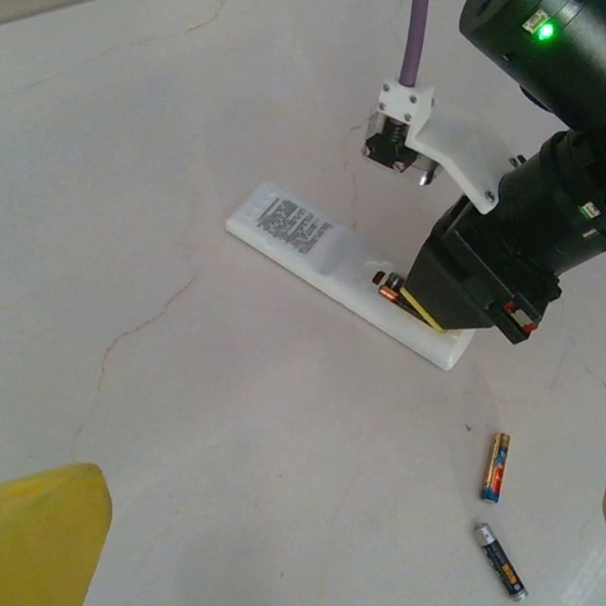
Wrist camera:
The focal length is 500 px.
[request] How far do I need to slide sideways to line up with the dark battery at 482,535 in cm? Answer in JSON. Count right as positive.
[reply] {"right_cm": 7.6}
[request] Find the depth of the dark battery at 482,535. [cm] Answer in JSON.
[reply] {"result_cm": 28.6}
